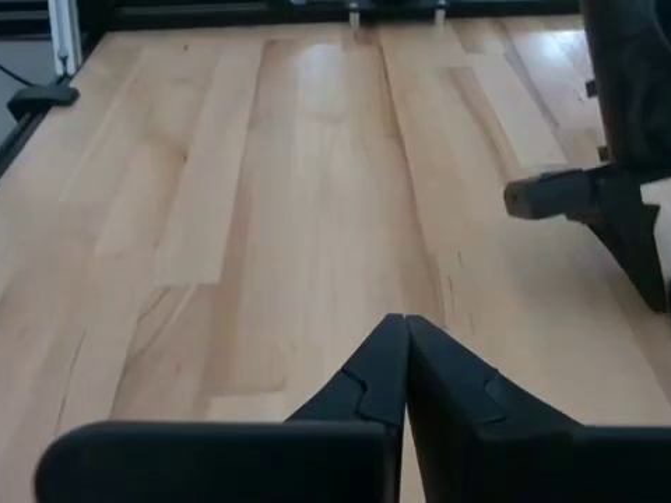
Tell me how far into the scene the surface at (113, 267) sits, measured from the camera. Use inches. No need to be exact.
12 inches
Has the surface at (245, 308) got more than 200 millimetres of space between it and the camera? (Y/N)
Y
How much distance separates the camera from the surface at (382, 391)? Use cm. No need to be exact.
7 centimetres
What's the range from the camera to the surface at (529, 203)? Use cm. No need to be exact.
24 centimetres
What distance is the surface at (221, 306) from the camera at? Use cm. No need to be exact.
29 centimetres
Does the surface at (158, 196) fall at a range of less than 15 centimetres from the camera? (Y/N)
N
